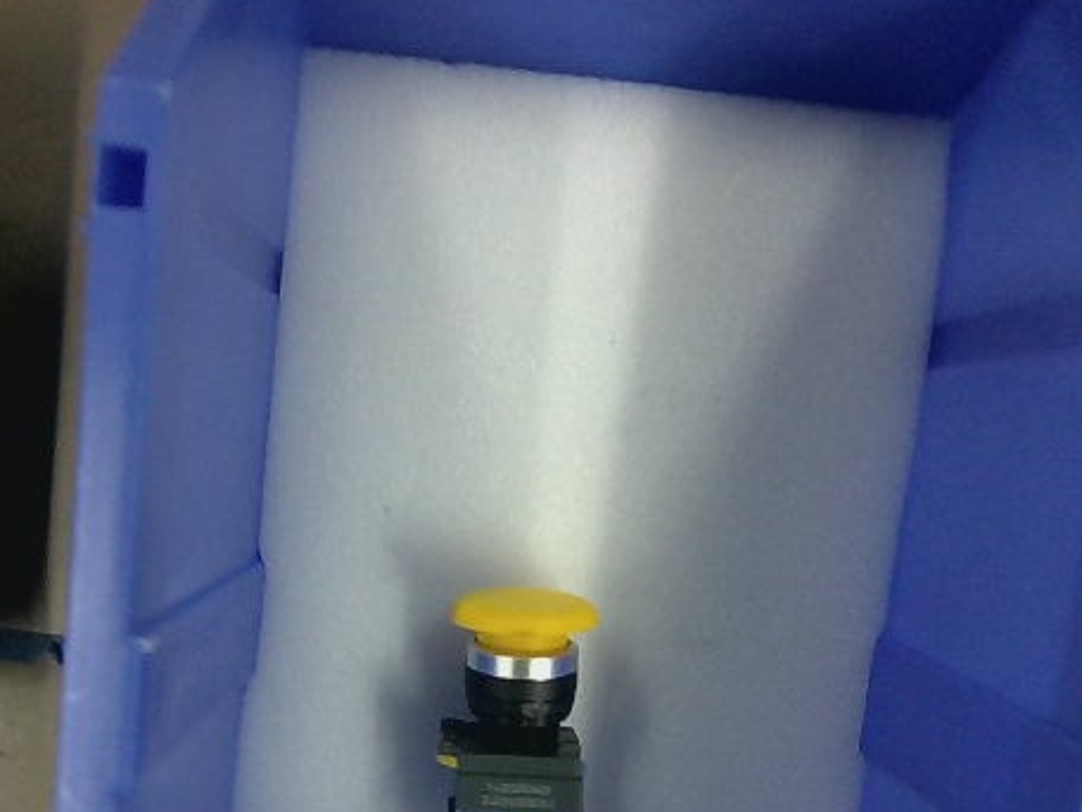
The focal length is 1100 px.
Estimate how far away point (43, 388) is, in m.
0.335
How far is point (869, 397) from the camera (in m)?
0.297
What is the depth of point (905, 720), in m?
0.285
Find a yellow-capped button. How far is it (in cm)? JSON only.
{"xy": [513, 620], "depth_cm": 26.8}
